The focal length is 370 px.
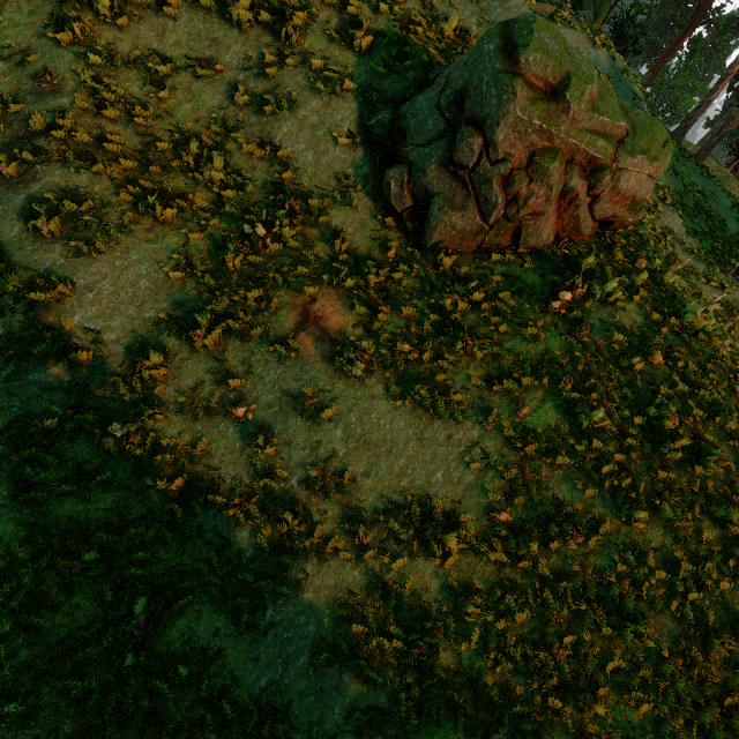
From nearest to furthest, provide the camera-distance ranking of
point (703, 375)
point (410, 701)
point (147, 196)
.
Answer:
1. point (410, 701)
2. point (147, 196)
3. point (703, 375)

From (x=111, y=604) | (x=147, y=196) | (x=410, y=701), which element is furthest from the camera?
(x=147, y=196)

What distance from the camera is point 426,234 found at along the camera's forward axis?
7902 millimetres

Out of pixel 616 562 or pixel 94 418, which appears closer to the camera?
pixel 94 418

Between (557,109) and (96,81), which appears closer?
(557,109)

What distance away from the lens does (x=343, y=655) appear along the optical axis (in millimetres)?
6176

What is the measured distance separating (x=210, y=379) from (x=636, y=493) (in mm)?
8228

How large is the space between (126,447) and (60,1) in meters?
8.84

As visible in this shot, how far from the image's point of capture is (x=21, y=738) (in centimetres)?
481

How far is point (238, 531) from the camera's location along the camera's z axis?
6.30 meters

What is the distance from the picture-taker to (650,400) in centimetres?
756

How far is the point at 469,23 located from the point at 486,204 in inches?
285

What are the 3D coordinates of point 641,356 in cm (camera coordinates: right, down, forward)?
(578, -28, 785)

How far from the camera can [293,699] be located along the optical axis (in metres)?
5.96

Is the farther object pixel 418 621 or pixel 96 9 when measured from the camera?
pixel 96 9

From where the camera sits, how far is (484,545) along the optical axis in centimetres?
668

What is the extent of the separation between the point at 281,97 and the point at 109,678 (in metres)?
10.8

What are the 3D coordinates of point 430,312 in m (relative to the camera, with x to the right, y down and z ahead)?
(1.25, -1.18, 7.63)

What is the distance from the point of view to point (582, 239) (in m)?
8.82

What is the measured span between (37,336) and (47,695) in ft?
16.8

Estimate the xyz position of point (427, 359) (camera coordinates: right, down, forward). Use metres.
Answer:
(1.13, -0.19, 7.18)

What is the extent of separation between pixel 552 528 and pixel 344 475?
12.8 ft

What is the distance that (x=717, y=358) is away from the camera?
8352mm
